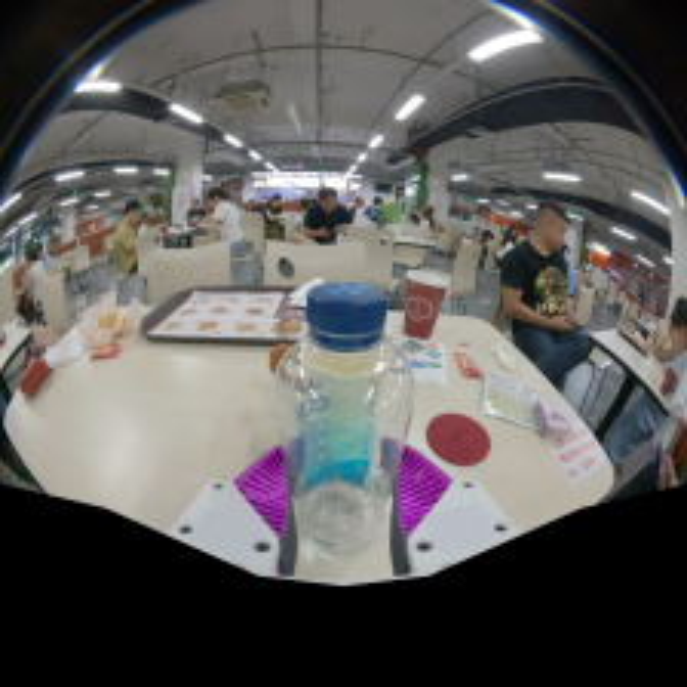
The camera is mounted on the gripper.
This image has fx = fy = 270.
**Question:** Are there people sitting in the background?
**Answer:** Yes, several people are seated in the background.

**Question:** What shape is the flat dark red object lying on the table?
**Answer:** It is round, like a disc.

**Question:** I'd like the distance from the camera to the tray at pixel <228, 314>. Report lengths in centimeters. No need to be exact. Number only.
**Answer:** 56

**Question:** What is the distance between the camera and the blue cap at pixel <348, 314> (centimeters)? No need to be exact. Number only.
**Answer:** 8

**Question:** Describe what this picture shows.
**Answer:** A gripper with purple ribbed fingers is at a clear bottle on a pale table with a tray, a cup and wrappers, in a busy indoor dining area.

